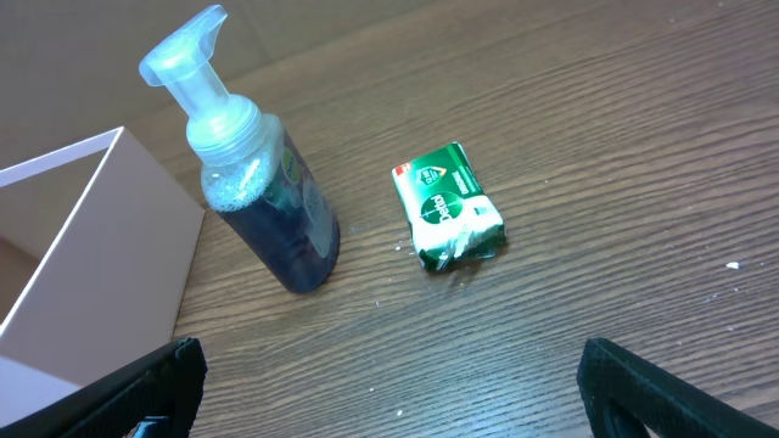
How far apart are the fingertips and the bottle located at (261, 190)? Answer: 14.4 centimeters away.
